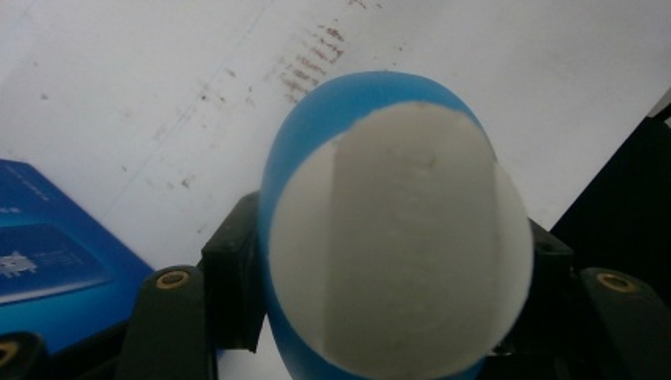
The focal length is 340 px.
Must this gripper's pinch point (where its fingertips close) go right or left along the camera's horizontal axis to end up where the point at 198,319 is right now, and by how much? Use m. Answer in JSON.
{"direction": "left", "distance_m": 0.034}

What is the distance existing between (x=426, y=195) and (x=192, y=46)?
11.96 inches

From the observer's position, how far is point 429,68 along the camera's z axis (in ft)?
0.931

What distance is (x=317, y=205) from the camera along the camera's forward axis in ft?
0.204

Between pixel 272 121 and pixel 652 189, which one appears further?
pixel 652 189

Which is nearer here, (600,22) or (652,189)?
(600,22)

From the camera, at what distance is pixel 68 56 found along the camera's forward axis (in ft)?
1.006

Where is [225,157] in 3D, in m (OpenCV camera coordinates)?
(-0.093, -0.028, 0.294)

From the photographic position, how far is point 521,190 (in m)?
0.277

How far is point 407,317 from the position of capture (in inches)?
2.39

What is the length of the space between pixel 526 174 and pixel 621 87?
103 millimetres

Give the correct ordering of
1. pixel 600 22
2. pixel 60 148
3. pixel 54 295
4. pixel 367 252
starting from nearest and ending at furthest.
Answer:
pixel 367 252 → pixel 54 295 → pixel 600 22 → pixel 60 148

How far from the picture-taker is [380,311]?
0.200 feet

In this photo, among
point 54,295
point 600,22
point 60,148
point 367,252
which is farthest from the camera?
point 60,148

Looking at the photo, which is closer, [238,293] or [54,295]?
[238,293]

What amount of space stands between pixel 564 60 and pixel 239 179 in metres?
0.285

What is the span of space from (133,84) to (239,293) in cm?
30.0

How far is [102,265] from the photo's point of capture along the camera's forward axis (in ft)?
0.830

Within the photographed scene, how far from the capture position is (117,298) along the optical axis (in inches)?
9.35

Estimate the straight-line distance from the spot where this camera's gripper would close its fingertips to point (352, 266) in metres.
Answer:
0.052

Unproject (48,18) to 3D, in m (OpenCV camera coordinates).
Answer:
(-0.259, -0.156, 0.309)

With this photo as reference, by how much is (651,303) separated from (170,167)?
311 millimetres

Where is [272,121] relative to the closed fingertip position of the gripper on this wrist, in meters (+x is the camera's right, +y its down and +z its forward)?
(-0.063, -0.065, 0.179)

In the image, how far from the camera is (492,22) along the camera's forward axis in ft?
0.922

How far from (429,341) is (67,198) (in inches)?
13.58

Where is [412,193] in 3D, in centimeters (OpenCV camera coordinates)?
(1.4, 0.1, 6.0)

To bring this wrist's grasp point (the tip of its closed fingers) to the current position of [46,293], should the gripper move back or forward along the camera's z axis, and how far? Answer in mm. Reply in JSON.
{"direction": "forward", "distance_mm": 87}
